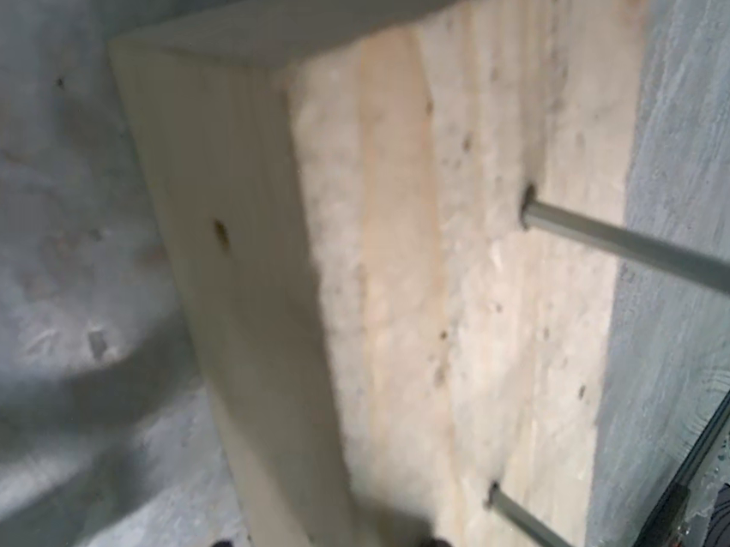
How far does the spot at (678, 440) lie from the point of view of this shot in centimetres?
44.8
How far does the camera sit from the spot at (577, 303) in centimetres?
11.0
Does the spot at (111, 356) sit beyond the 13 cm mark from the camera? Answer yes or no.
no
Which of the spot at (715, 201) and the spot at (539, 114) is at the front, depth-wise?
spot at (539, 114)
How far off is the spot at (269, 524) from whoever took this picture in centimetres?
10.7
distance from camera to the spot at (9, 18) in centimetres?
6.4
